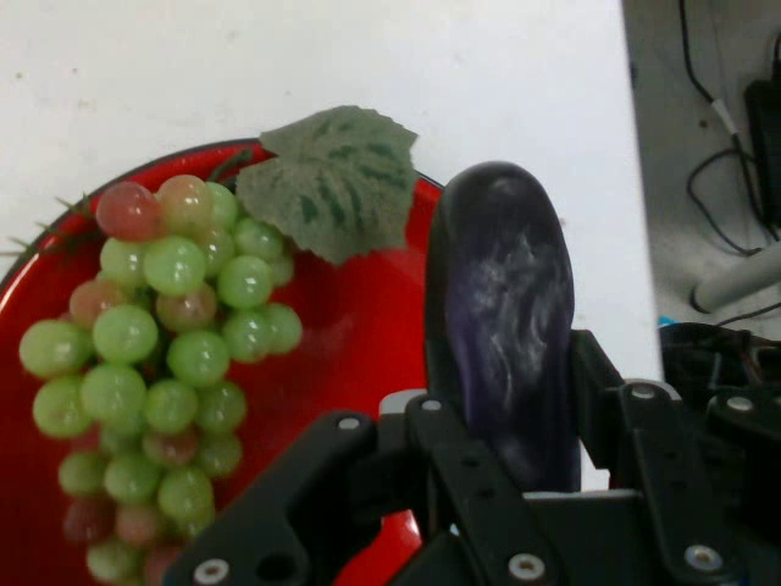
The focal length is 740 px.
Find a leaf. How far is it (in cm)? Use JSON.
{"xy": [325, 177], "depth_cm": 29.7}
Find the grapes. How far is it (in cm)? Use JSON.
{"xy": [197, 358], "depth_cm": 25.8}
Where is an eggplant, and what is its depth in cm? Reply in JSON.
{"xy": [507, 316], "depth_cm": 18.6}
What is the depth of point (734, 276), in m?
0.895
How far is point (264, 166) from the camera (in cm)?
29.5
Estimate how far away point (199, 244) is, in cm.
26.9
